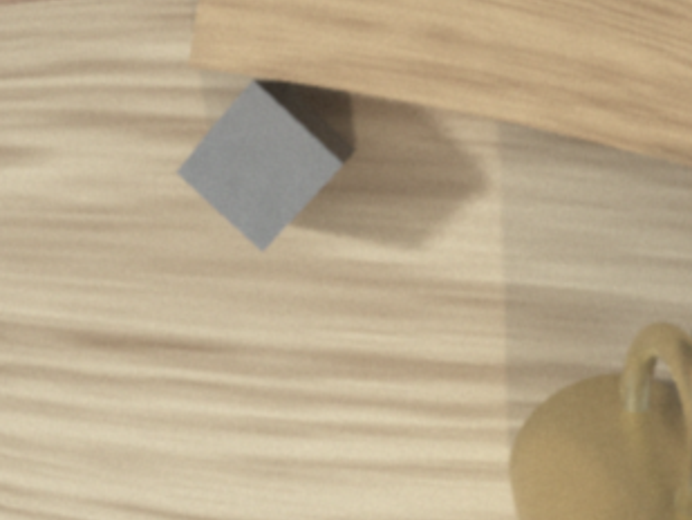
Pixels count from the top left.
Report the depth value at the cube located at <265, 160>.
Options: 0.17 meters | 0.08 meters
0.17 meters

Looking at this photo, what's the depth of the block located at <478, 23>?
Options: 0.29 meters | 0.14 meters
0.14 meters

What's the camera's distance to point <68, 86>?
Options: 0.29 meters | 0.21 meters | 0.56 meters | 0.40 meters
0.21 meters

What depth does the camera see point <507, 335> at?
Options: 0.12 meters | 0.38 meters | 0.21 meters
0.21 meters

From where this photo was taken, how far away is point <193, 240>?
Options: 0.21 meters | 0.91 meters | 0.44 meters | 0.10 meters
0.21 meters

How far is point <451, 444> from me, looking through this camera?
Options: 0.47 meters | 0.22 meters
0.22 meters

How far does the cube located at <265, 160> sit from the block located at <478, 23>?
Options: 0.10 meters | 0.07 meters
0.07 meters

